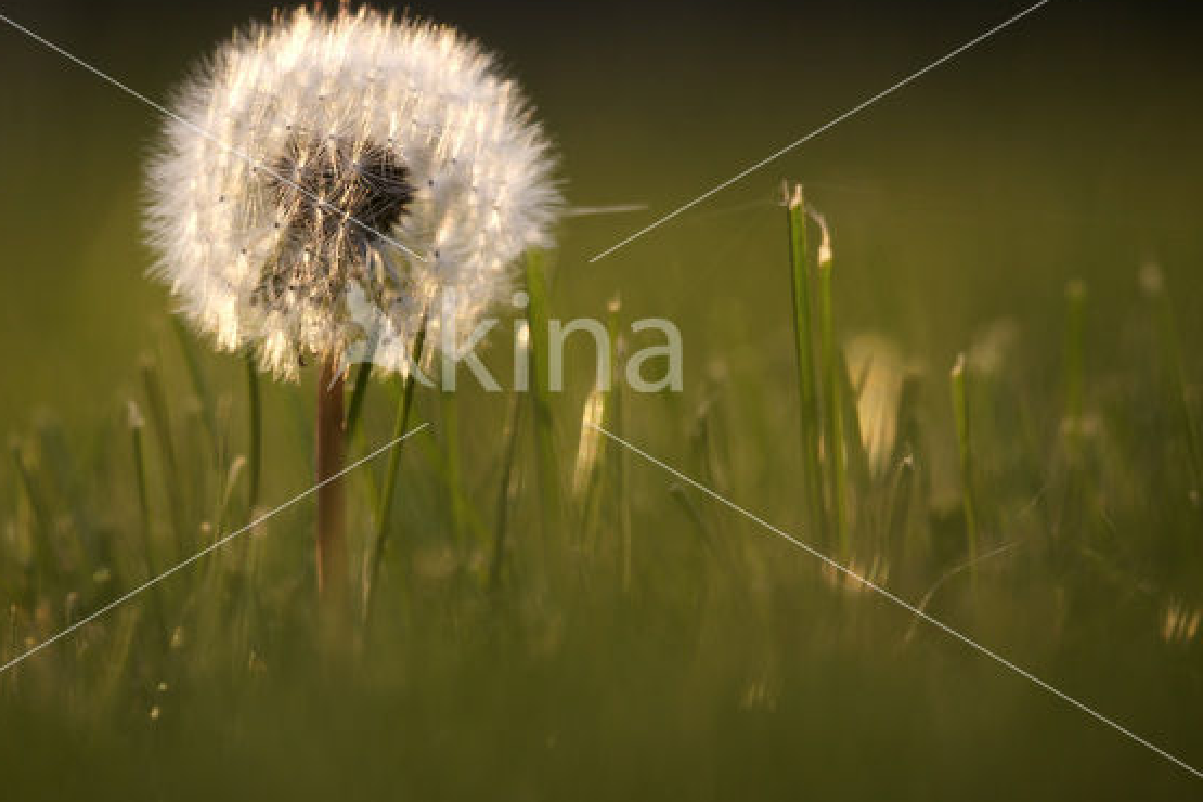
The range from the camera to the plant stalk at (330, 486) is 0.22 m.
